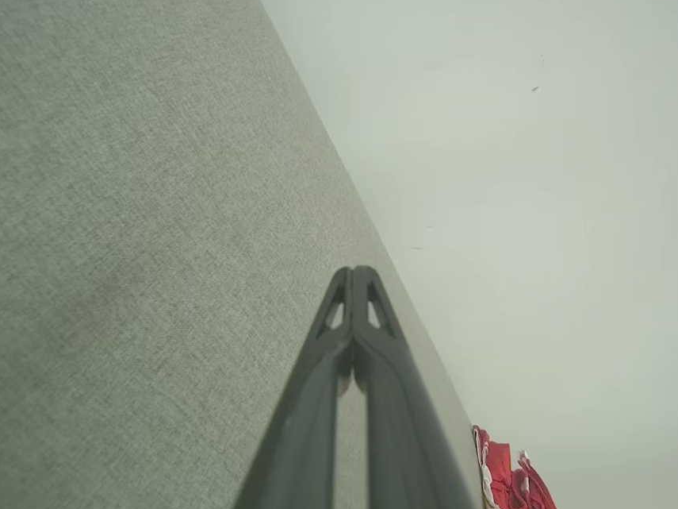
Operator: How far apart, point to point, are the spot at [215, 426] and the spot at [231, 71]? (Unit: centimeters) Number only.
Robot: 24
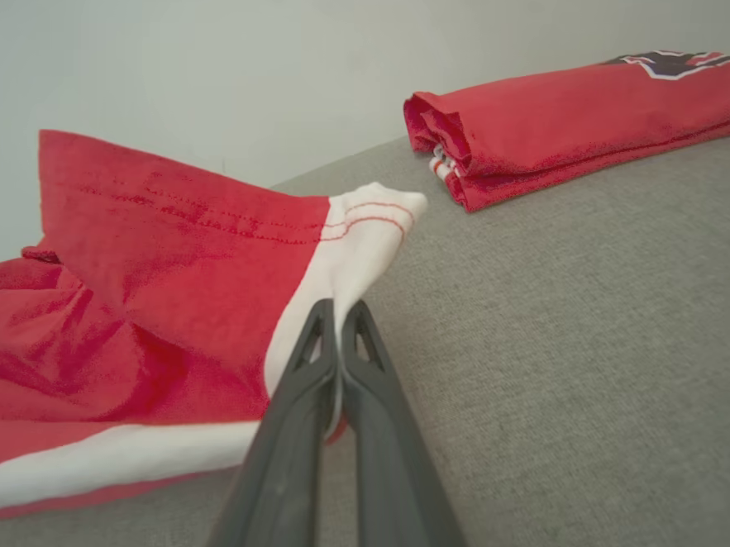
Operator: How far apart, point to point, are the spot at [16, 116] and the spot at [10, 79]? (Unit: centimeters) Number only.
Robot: 4
